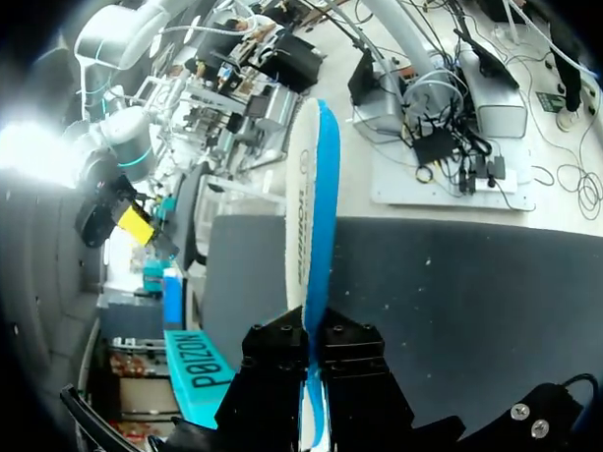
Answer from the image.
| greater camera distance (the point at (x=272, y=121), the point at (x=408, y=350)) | point at (x=272, y=121) |
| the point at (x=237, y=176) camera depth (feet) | 8.4 |
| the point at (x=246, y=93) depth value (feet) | 6.4 |
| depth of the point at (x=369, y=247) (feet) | 0.7 |
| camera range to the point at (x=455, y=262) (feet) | 0.5 |
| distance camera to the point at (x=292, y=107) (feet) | 5.9 |
